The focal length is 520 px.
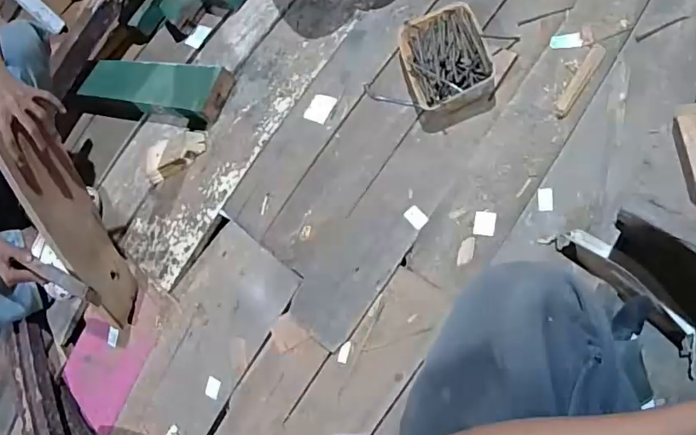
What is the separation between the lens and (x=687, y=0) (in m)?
0.663

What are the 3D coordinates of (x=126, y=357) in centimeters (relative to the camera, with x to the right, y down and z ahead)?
(-42.1, 26.0, 88.7)

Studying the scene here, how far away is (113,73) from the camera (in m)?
1.157

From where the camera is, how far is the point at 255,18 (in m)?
1.044

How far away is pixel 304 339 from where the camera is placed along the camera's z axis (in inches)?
28.72

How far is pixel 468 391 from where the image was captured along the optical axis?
39.3cm

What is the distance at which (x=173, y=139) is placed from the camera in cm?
98.2

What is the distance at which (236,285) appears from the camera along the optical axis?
82.1cm

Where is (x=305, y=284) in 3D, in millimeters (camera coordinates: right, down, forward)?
(-65, 98, 766)

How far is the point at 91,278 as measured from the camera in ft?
2.703

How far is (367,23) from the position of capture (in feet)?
2.957

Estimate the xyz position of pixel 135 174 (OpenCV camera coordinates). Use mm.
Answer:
(-443, -75, 1016)
